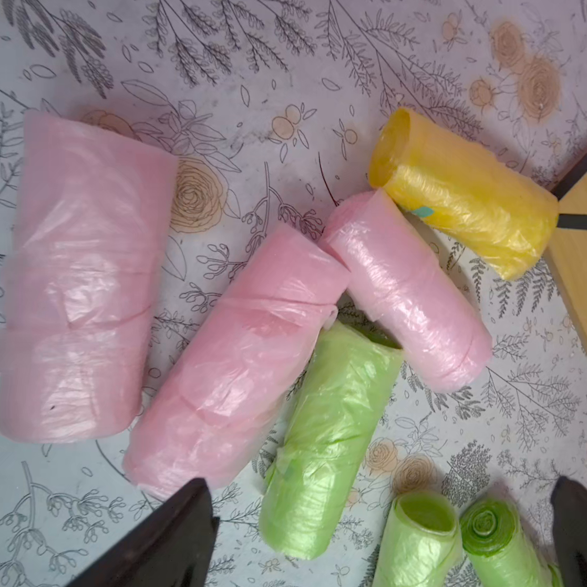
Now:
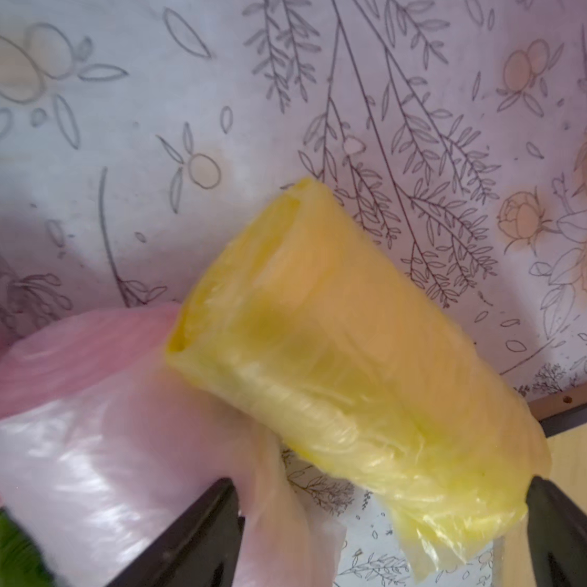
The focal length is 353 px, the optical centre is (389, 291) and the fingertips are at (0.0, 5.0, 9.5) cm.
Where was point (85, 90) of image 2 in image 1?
[306, 123]
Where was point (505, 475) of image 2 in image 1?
[542, 210]
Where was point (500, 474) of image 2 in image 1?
[539, 209]
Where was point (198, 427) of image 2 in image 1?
[398, 222]
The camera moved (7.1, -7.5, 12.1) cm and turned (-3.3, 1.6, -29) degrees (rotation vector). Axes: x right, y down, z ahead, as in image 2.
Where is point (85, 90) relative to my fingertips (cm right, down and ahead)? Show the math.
In image 1: (306, 123)
Lens distortion: small
With the camera's turn undone = (306, 123) rotated by (3.3, -1.6, 29) degrees = (394, 75)
Disparity in x = 394 - 85 = 309 px
Pixels from centre = 394 - 389 = 5 px
Depth = (focal length * move right - pixels from centre * move ahead) / disparity = (353 * 7.1 - 5 * 12.1) / 309 = (2506.3 - 60.5) / 309 = 2445.8 / 309 = 7.9 cm
Right of the camera ≈ -6.8 cm
Down from the camera ≈ -4.2 cm
Offset = (right, down, depth) - fingertips = (-6.8, -4.2, 7.9) - (0.0, 5.0, 9.5) = (-6.8, -9.2, -1.6) cm
Between the fingers? no
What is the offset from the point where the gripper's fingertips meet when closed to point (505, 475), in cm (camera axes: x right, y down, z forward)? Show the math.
In image 1: (542, 210)
Lens distortion: small, but non-square pixels can throw off triangulation
Estimated depth ≈ 11.7 cm
Right of the camera ≈ 3.9 cm
Down from the camera ≈ 5.7 cm
Offset = (right, down, depth) - fingertips = (3.9, 5.7, 11.7) - (0.0, 5.0, 9.5) = (3.9, 0.7, 2.2) cm
Between the fingers? no
